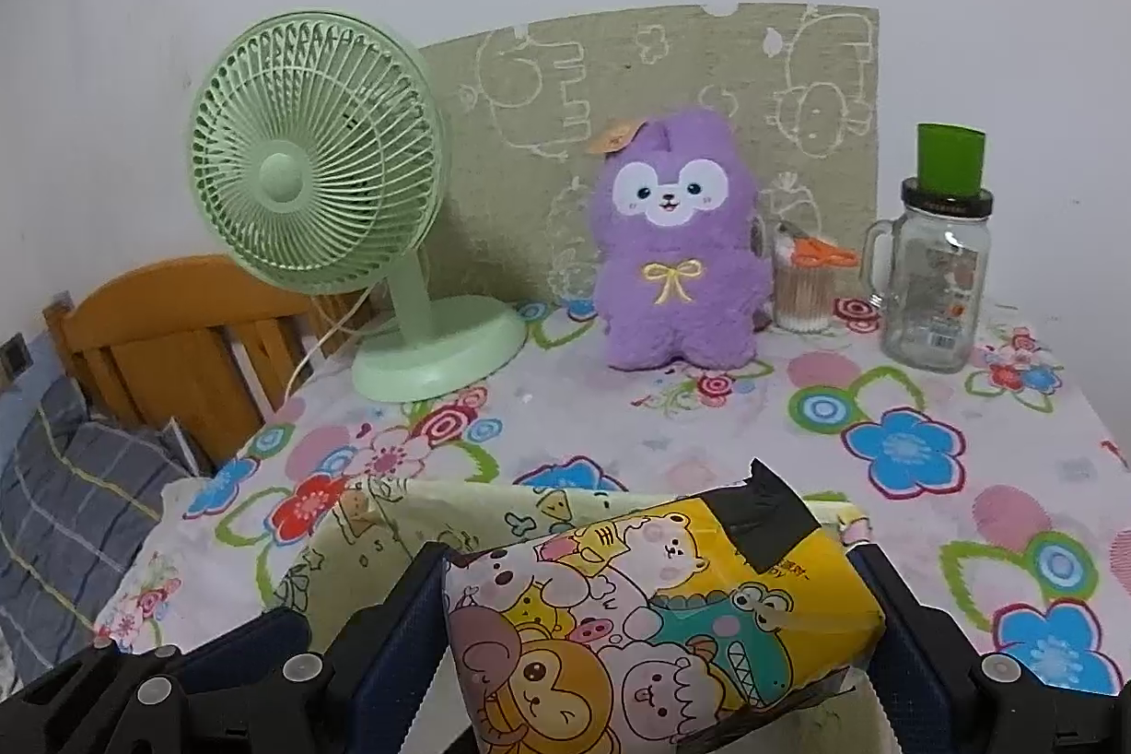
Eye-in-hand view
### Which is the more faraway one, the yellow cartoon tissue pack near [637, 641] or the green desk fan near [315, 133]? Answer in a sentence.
I'd go with the green desk fan.

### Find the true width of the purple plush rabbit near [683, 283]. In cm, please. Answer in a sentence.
It's about 12.1cm across.

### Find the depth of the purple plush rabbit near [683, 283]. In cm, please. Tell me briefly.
Somewhere near 41.4cm.

